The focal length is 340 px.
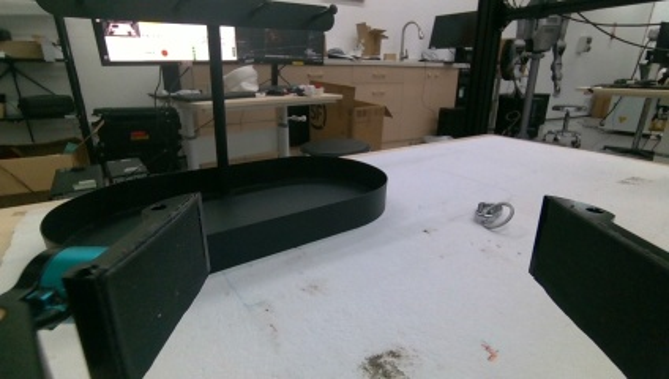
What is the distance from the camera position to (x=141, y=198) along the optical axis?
339mm

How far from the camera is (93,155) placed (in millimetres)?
2377

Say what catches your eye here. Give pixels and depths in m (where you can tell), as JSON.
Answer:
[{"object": "keyring clip", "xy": [494, 213]}, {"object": "tray", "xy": [237, 207], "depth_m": 0.349}]

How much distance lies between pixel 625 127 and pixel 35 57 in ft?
20.292

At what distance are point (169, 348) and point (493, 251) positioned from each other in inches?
9.20

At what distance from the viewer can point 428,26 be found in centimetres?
361.2

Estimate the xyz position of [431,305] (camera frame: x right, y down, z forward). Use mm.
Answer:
(59, 71, 209)

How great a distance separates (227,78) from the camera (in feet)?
6.003

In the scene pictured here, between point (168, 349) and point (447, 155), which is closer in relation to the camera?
point (168, 349)

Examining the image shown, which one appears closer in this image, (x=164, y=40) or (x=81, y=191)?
(x=81, y=191)

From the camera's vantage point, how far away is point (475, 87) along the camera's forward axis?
1.617 metres

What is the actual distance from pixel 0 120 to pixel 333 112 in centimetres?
220.7

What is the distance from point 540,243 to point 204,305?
184 millimetres

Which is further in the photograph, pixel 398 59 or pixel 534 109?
pixel 534 109

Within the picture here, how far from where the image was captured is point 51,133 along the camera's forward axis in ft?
7.936

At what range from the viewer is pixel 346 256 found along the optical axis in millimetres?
263

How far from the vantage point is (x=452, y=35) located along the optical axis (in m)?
3.427

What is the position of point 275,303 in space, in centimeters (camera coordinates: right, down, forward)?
(-3.6, 7.0, 20.8)
